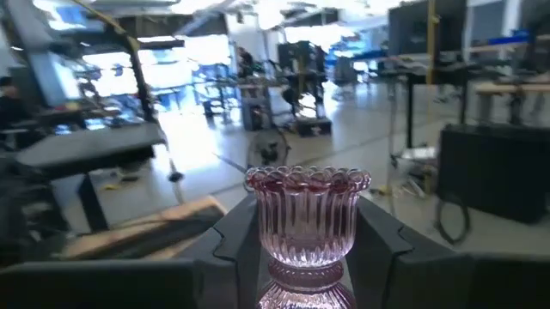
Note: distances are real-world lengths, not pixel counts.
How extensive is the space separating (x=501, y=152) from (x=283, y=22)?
171.04 inches

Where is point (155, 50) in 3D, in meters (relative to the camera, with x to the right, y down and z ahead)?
(-2.091, -1.897, 4.966)

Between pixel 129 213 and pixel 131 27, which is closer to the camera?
pixel 129 213

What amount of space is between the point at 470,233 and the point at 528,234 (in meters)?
0.300

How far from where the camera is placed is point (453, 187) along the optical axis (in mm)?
1981

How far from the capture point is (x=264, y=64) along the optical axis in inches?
194.53

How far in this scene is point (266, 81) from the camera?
4.694 m

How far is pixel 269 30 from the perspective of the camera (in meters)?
5.132

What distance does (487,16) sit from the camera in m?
4.503

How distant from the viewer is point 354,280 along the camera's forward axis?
0.085 m

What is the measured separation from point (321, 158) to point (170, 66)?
348.3 centimetres

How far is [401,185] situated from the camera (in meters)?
2.387

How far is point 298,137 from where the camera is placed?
4.131 meters

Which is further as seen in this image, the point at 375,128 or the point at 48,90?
the point at 375,128

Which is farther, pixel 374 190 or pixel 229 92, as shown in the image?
pixel 229 92

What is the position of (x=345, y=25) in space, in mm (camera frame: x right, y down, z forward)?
(1328, -2369, 5021)

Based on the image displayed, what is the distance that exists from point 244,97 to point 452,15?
3415 mm

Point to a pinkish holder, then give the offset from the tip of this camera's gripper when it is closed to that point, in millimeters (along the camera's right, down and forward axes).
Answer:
[307,233], offset (0, 5, -25)
